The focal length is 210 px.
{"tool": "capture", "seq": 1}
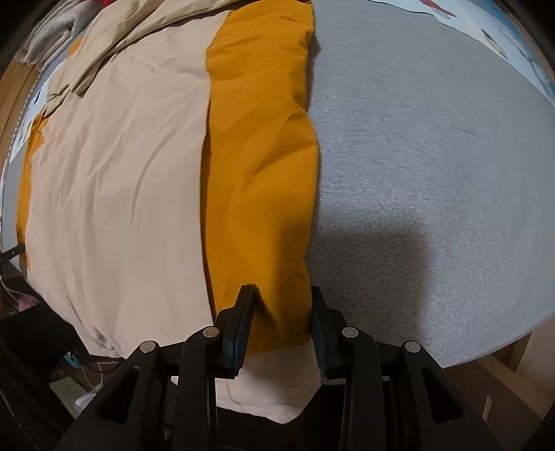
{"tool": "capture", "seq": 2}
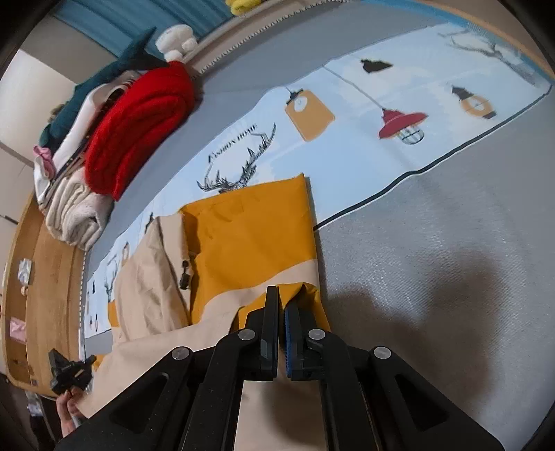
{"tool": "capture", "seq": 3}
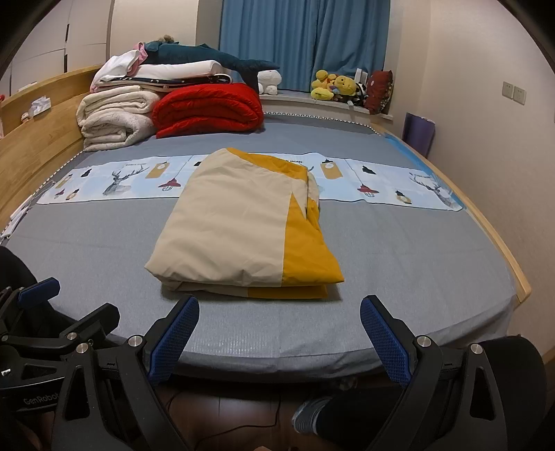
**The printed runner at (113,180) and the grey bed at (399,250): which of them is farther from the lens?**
printed runner

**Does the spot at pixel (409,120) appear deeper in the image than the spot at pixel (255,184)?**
yep

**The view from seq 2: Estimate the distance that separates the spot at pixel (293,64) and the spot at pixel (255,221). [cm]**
42.1

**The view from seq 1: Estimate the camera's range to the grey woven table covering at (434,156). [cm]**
11.5

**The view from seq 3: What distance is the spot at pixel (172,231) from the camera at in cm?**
31.5

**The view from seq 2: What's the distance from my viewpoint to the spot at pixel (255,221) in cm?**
25.6

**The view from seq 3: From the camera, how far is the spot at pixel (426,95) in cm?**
102.6

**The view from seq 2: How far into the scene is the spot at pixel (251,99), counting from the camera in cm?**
41.6

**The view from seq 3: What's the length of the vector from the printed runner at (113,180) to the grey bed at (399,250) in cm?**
92.0

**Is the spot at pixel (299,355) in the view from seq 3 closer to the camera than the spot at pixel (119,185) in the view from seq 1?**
nope

